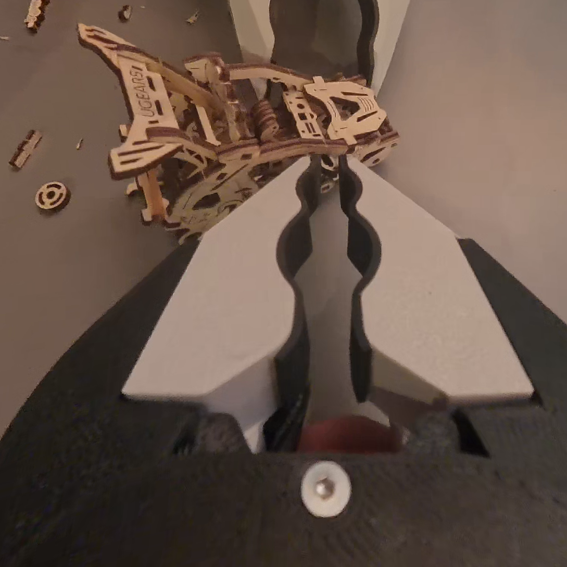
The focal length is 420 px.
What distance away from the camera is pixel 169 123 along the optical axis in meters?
0.12

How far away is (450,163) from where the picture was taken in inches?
6.71

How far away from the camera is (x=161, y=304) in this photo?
0.273 ft

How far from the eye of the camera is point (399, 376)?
7.1cm

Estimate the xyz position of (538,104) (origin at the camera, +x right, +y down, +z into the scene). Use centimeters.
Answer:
(11.8, -8.3, 17.0)

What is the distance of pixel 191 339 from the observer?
0.08m

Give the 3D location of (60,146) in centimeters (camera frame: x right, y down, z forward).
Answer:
(-10.3, -6.6, 19.8)

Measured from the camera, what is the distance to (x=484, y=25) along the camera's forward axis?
182 millimetres

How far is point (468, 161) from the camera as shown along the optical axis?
6.68 inches

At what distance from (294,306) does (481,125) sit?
14.8 centimetres

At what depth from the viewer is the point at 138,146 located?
0.11 meters

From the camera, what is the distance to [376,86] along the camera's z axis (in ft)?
0.56

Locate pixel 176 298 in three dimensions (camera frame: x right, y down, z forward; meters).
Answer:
(-0.020, 0.001, 0.084)
